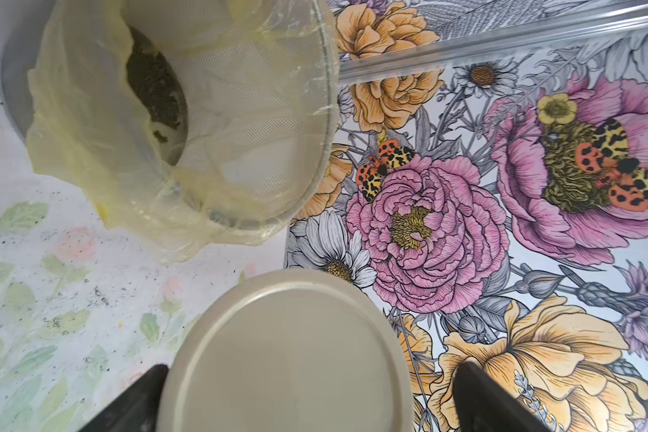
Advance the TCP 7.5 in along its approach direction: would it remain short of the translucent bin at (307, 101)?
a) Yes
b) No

a) Yes

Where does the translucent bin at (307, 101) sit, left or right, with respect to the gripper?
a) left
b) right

a) left

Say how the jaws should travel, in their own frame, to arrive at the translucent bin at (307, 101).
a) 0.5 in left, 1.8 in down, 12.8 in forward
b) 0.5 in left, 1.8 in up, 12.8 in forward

b) 0.5 in left, 1.8 in up, 12.8 in forward

